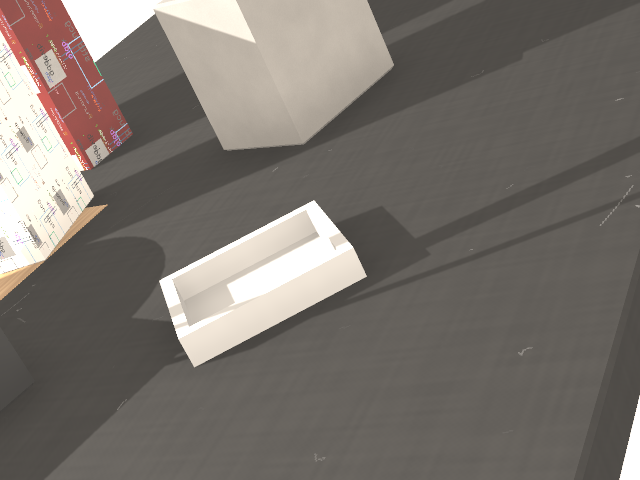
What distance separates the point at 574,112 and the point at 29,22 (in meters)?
0.462

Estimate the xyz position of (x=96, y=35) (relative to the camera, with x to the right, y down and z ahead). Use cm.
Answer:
(-85.4, -78.2, 428.9)

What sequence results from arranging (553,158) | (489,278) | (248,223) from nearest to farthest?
1. (489,278)
2. (553,158)
3. (248,223)

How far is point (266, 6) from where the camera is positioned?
730 mm

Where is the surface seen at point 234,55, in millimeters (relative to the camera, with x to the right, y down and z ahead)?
(-57, -122, 744)

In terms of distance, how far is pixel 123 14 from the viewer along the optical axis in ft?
14.515

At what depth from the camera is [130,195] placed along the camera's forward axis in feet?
2.681

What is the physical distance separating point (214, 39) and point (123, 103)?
34.1 cm

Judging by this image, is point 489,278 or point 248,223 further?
point 248,223

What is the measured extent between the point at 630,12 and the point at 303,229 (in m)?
0.270

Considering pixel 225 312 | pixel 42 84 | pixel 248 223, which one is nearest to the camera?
pixel 225 312

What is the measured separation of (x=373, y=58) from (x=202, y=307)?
0.285 metres

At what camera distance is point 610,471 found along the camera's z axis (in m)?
0.393

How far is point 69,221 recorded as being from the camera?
0.809 meters

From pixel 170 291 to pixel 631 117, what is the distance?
25.8 cm

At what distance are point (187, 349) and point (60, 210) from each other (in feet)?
0.976

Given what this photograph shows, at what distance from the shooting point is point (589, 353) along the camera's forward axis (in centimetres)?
42.3

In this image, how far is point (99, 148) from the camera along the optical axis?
92.5 centimetres

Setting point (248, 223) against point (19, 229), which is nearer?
point (248, 223)

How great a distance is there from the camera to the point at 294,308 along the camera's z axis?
0.549 meters

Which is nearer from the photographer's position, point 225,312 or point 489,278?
point 489,278

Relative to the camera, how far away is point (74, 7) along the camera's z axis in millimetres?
4211

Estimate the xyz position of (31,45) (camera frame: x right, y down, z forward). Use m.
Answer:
(-0.226, -0.152, 0.879)
